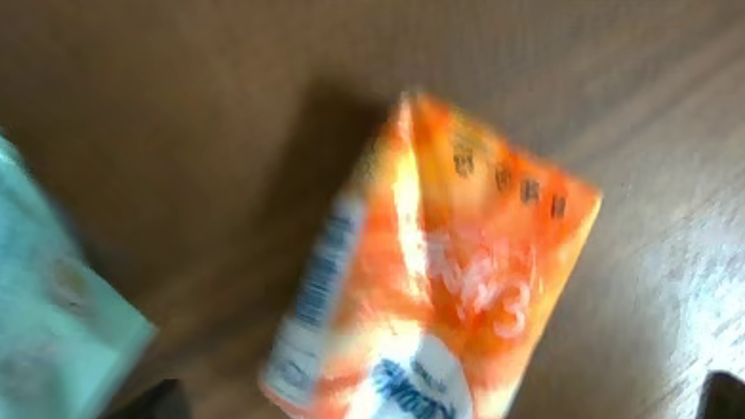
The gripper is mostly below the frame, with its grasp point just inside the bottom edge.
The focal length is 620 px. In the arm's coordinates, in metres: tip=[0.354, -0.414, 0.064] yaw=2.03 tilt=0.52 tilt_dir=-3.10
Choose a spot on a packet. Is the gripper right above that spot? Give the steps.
Packet: pixel (450, 244)
Spot straight below the gripper: (403, 348)
Offset right in the picture ~ 0.010 m
Offset up in the picture ~ 0.023 m
Picture right, in the arm's axes = (cos(yaw), sin(yaw)) = (cos(2.03), sin(2.03)) = (-0.443, 0.896)
Picture up, in the arm's axes = (-sin(yaw), cos(yaw)) = (-0.896, -0.443)
Move = offset right * picture right + offset up * picture up = 0.010 * (-0.443, 0.896) + 0.023 * (-0.896, -0.443) = (-0.025, -0.001) m
Target = tip + move = (0.354, -0.414) + (-0.025, -0.001) = (0.329, -0.415) m
Length of the move = sqrt((-0.025)**2 + (-0.001)**2) = 0.025 m
Lined up (within 0.02 m)? 0.025 >= 0.02, so no
